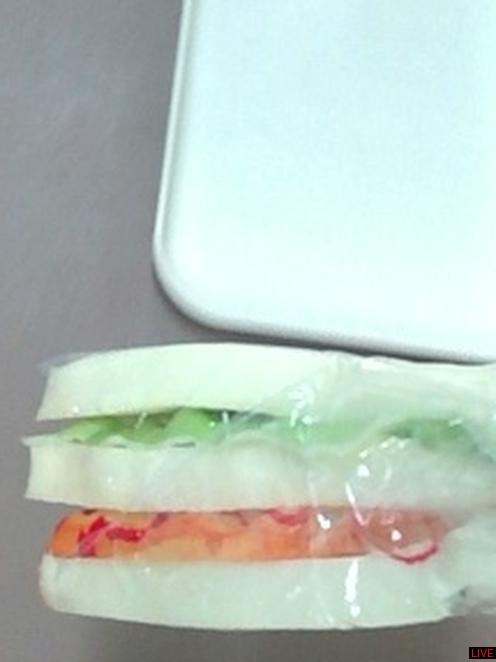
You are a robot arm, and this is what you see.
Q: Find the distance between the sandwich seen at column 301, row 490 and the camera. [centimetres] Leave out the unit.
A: 12.5
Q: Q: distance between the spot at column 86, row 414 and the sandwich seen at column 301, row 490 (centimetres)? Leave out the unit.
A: 4.0
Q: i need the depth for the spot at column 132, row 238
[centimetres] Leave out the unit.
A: 38.9
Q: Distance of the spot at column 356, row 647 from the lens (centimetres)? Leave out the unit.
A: 37.9
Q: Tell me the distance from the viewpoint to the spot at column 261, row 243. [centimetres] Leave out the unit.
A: 39.6
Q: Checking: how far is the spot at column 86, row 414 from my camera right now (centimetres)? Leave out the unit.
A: 14.4
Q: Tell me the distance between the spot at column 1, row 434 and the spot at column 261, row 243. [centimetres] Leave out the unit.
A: 13.8
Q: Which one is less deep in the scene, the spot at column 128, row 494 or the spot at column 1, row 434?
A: spot at column 128, row 494
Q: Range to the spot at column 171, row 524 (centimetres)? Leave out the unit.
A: 13.2
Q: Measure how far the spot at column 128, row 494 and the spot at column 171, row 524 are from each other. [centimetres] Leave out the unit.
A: 0.9
